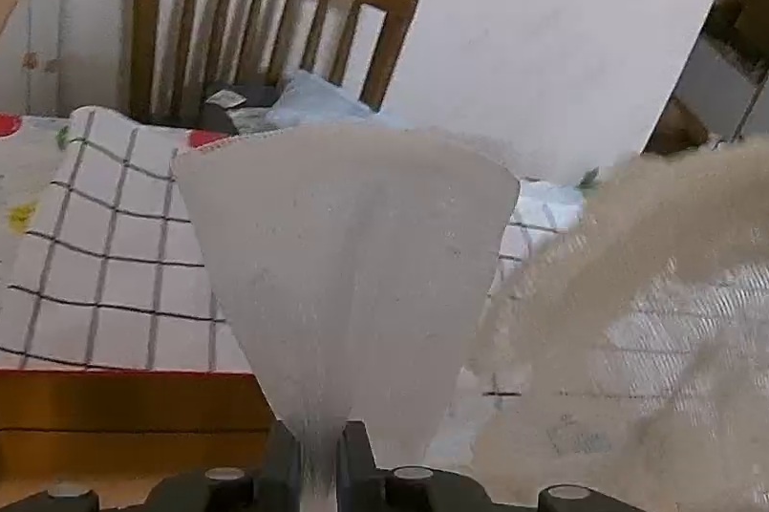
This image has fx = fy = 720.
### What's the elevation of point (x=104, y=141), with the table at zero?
26 millimeters.

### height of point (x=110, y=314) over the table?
0 millimeters.

